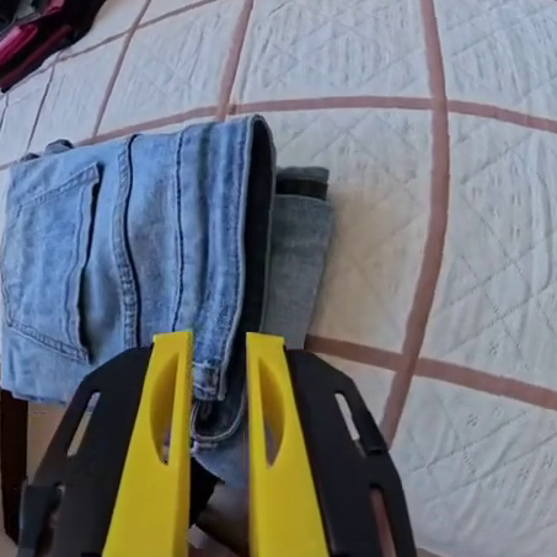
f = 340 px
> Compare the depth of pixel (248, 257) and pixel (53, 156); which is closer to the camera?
pixel (248, 257)
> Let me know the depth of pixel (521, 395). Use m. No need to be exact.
0.23 meters
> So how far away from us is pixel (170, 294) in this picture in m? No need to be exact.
0.29 meters
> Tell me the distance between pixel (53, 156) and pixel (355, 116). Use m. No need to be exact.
0.34 meters
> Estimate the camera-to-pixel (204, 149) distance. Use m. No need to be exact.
0.27 meters
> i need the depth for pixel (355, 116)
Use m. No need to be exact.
0.32 meters
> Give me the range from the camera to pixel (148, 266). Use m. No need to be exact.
0.30 meters
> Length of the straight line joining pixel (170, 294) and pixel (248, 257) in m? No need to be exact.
0.08 meters
